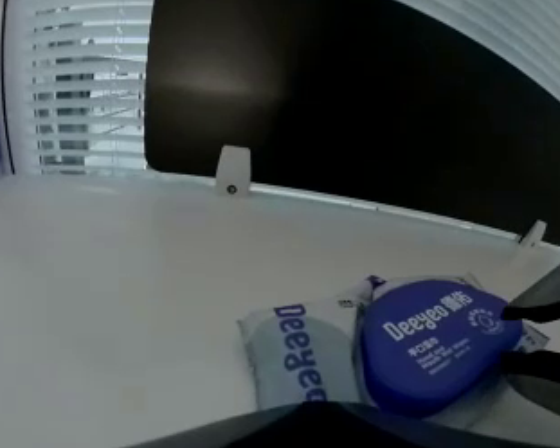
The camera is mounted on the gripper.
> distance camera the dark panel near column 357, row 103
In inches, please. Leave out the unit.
11.7
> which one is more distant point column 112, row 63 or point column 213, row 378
point column 112, row 63
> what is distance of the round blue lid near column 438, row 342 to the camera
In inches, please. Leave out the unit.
4.5
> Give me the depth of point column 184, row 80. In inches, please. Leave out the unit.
11.0
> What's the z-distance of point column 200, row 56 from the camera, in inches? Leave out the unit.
10.6
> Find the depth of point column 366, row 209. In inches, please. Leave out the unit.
14.4
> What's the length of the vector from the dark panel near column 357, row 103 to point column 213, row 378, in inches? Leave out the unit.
11.9
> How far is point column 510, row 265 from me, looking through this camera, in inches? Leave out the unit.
11.9
